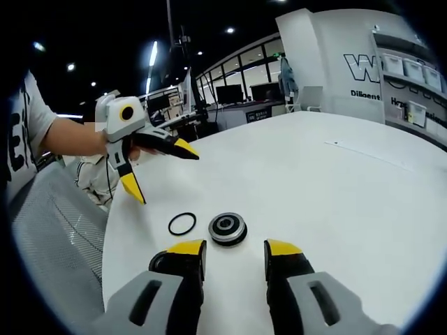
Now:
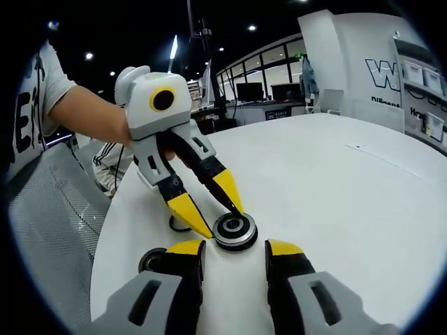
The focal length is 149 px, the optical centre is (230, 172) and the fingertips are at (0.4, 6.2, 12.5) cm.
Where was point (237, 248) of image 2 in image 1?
[229, 243]
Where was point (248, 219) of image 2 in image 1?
[238, 218]
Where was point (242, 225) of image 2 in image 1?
[232, 223]
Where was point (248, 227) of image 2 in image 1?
[238, 224]
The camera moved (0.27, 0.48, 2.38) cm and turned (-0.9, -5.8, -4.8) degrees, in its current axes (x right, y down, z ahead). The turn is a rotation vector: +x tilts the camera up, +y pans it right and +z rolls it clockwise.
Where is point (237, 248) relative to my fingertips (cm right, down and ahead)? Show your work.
Same point in image 1: (229, 243)
Lens distortion: small
Corrected for the turn = (229, 243) rotated by (0.9, 5.8, 4.8) degrees = (238, 241)
Disparity in y = 241 - 248 = -7 px, too small to triangulate
Depth by eye ~ 12.3 cm
Right of the camera ~ 0.6 cm
Down from the camera ~ 6.9 cm
Offset = (right, down, depth) - fingertips = (0.6, 6.9, 12.3) - (0.4, 6.2, 12.5) = (0.2, 0.7, -0.2) cm
Between the fingers? yes
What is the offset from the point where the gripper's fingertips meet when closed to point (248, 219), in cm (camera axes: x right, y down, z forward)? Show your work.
Same point in image 1: (238, 218)
Lens distortion: small
Corrected for the turn = (238, 218) rotated by (0.9, 5.8, 4.8) degrees = (249, 217)
Disparity in y = 217 - 219 = -2 px, too small to triangulate
Depth by eye ~ 13.9 cm
Right of the camera ~ 1.8 cm
Down from the camera ~ 4.6 cm
Offset = (right, down, depth) - fingertips = (1.8, 4.6, 13.9) - (0.4, 6.2, 12.5) = (1.4, -1.6, 1.4) cm
Between the fingers? maybe
